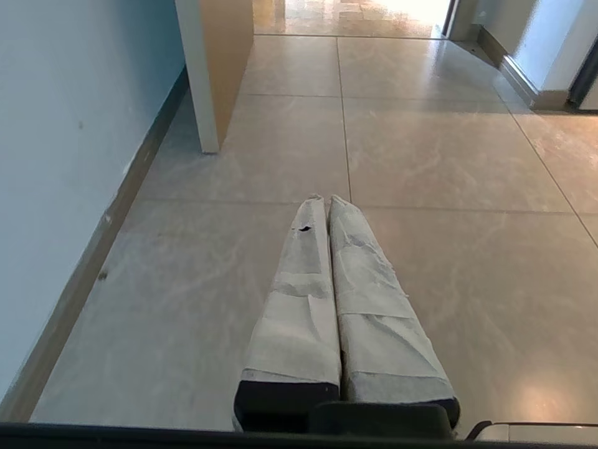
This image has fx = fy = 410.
- Find the depth of the surface at (187, 101).
- about 1.49m
- In this picture, how far from the camera is the surface at (454, 239)?
- about 1.03m
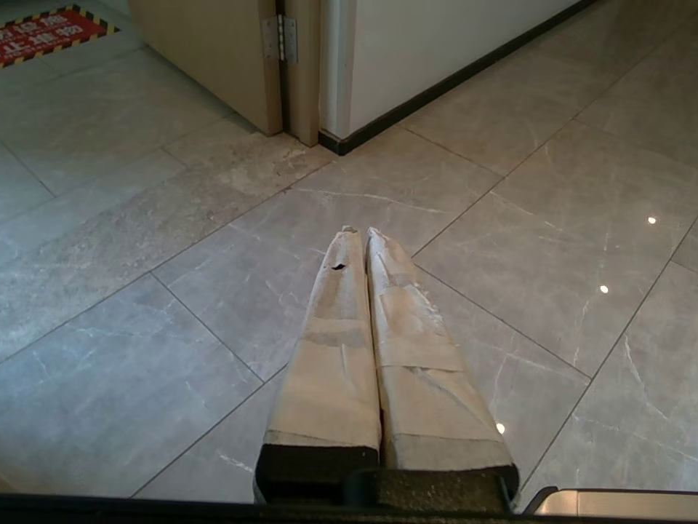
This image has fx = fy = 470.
- Find the depth of the surface at (30, 348).
- about 0.82m
- In this picture, how far from the camera is the surface at (63, 444)?
- about 0.71m
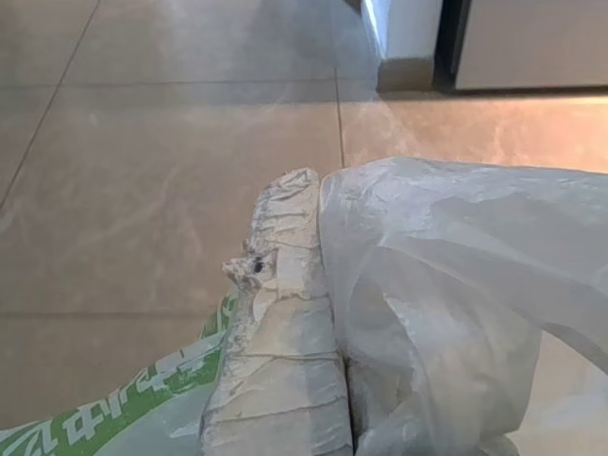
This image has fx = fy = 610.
- Find the depth of the surface at (590, 131).
- about 1.20m
- In this picture, how far from the camera is the surface at (100, 216)?
- about 1.04m
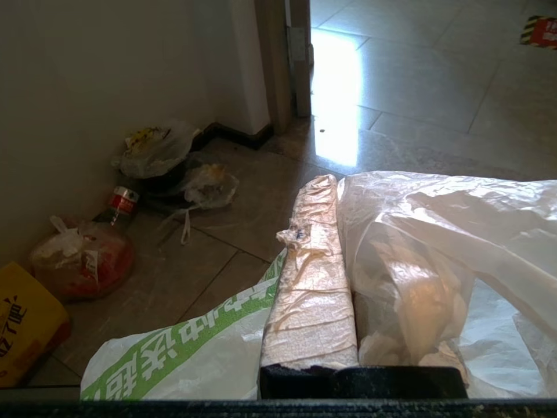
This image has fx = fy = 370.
- Find the depth of the surface at (204, 114).
- about 1.22m
- In this picture, how far from the camera is the surface at (501, 46)?
- about 1.65m
